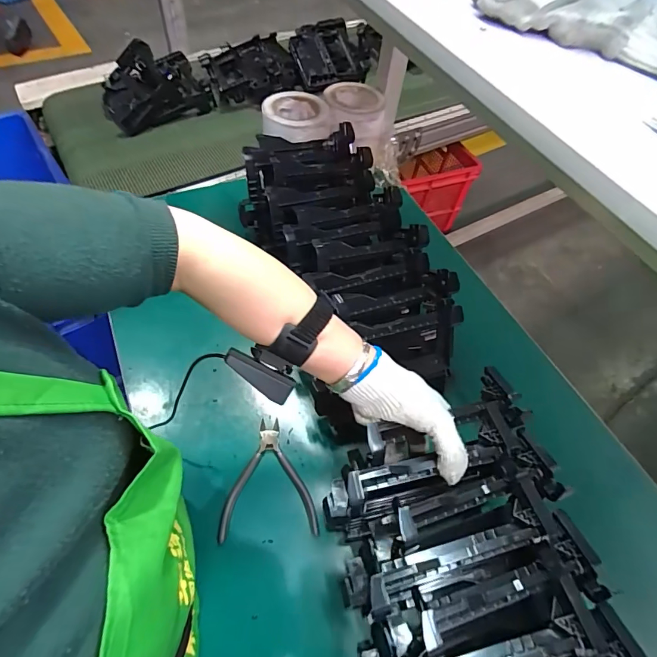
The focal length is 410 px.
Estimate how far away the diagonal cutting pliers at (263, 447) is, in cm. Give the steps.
Opposite edges: (276, 419), (219, 544)
Physical span parallel to the image plane ≈ 17.1 cm
Apparent span = sqrt((276 - 219)^2 + (544 - 419)^2) = 137 px
Distance = focal length * physical span / apparent span = 410 * 17.1 / 137 = 51.2 cm
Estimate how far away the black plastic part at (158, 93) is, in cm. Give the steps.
Opposite edges: (102, 99), (214, 99)
Physical span parallel to the image plane ≈ 25.7 cm
Apparent span = 214 - 102 = 112 px
Distance = focal length * physical span / apparent span = 410 * 25.7 / 112 = 94.1 cm
